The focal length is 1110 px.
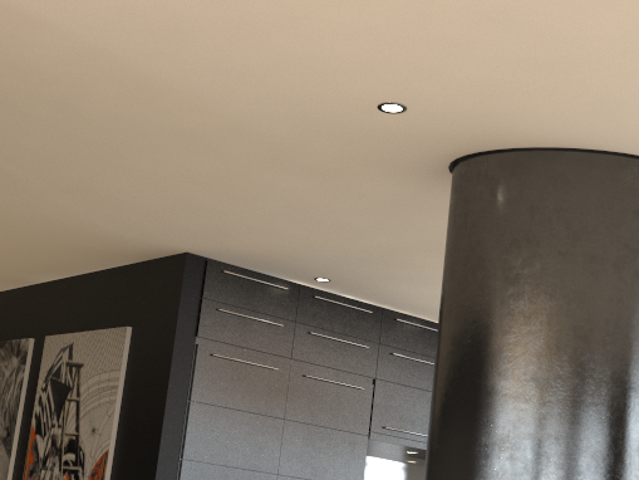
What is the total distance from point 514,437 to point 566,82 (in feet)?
4.11

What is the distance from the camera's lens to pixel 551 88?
3.72 m

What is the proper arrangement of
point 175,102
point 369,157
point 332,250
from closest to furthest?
point 175,102 < point 369,157 < point 332,250

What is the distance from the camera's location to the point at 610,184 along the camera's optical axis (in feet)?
13.8

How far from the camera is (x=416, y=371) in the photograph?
759 cm

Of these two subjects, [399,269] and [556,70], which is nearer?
[556,70]

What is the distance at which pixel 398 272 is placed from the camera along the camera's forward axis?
21.2ft

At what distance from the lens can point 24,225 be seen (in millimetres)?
6345

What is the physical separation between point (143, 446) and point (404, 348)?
2034 millimetres

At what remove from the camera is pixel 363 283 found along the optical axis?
6.85 m

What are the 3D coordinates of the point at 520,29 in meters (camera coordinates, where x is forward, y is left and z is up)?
(3.33, -0.58, 0.61)

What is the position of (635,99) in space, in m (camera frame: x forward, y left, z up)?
(3.75, -1.02, 0.45)

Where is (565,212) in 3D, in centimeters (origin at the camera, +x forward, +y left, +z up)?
(418, -89, 10)

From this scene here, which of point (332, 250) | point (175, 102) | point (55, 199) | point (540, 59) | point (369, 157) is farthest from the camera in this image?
point (332, 250)

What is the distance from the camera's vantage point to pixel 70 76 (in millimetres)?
4007

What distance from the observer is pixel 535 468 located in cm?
396

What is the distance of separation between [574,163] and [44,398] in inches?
177

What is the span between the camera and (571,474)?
12.9 feet

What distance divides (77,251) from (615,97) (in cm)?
403

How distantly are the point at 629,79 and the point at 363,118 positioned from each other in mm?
969

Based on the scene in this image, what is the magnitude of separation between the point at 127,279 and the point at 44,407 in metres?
1.18

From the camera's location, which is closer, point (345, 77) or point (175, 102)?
point (345, 77)

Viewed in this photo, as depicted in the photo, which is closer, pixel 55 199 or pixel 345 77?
pixel 345 77
